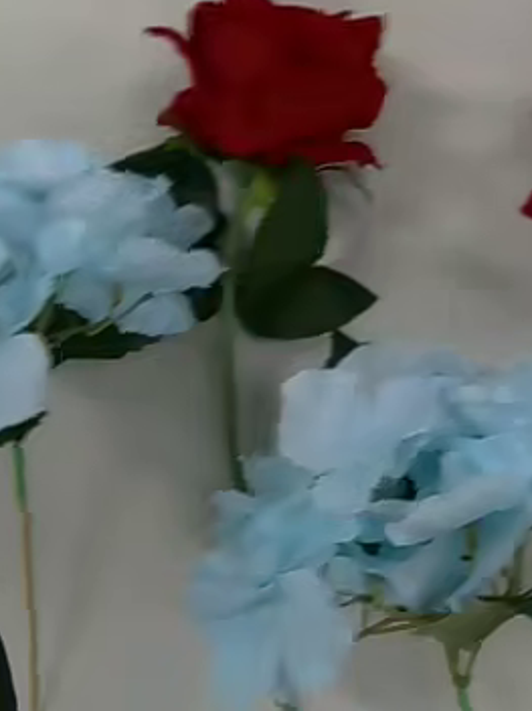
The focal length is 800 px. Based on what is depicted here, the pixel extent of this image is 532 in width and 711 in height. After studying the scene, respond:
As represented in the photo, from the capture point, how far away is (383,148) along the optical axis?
0.995 feet

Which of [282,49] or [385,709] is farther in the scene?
[385,709]

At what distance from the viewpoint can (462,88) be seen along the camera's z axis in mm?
287

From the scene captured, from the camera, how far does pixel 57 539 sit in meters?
0.401

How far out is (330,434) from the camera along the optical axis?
0.813ft

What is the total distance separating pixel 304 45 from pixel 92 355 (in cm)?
15.1

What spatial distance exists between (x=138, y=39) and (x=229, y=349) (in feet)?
0.457

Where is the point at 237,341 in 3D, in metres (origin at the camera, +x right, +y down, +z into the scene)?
(-0.012, -0.007, 0.344)

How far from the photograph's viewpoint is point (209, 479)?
1.187ft

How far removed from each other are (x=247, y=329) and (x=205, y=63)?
4.58 inches

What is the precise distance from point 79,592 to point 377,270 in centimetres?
21.4

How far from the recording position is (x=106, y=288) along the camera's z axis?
0.277 meters

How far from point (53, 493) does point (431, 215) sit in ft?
0.732

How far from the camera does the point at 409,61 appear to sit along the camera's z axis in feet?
0.960

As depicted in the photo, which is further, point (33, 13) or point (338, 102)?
point (33, 13)

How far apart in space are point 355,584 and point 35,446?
0.634 ft

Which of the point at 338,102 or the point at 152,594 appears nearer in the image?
the point at 338,102

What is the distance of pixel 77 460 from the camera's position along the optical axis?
0.388 meters

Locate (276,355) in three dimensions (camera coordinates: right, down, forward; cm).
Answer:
(0.5, -0.1, 33.8)

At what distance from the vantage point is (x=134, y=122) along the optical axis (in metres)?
0.344

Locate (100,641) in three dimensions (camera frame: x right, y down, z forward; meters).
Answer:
(-0.077, 0.133, 0.401)
